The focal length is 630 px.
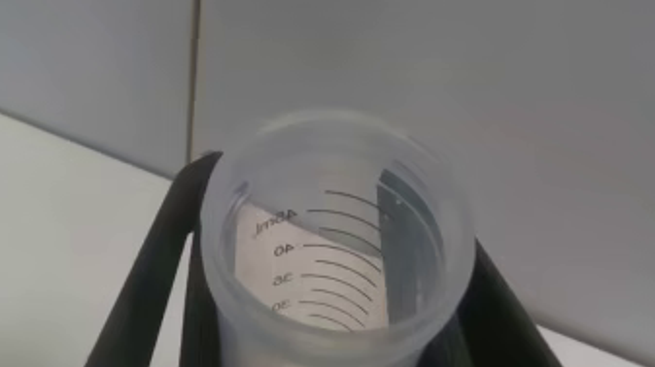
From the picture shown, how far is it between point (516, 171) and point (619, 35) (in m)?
0.09

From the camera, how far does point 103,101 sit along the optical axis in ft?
1.22

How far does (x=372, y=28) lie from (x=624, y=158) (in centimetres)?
12.4

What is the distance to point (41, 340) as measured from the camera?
346mm

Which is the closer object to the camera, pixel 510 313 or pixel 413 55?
pixel 510 313

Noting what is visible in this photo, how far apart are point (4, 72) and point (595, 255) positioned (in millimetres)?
362

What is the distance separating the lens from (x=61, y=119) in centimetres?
40.3

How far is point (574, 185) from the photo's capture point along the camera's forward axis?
0.31 metres

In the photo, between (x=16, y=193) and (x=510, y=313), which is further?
(x=16, y=193)

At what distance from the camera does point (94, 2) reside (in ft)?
1.01

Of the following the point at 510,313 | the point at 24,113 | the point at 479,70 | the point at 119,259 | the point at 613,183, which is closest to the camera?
the point at 510,313

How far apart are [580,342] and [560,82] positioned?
9.07 inches

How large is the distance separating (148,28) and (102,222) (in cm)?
14.3

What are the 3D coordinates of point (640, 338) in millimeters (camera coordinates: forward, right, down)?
(409, 191, 97)

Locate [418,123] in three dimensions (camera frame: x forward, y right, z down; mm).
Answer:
(311, 43, -28)

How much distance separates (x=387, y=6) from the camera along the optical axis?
26.0 cm

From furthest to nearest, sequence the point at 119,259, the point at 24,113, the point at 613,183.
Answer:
1. the point at 24,113
2. the point at 119,259
3. the point at 613,183

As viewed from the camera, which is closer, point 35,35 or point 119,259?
point 35,35

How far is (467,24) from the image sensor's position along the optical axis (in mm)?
256

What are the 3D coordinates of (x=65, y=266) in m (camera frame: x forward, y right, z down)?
(0.372, -0.162, 0.052)

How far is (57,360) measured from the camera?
1.123ft

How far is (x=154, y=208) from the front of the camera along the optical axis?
0.41 meters

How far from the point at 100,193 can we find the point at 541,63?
0.28 meters
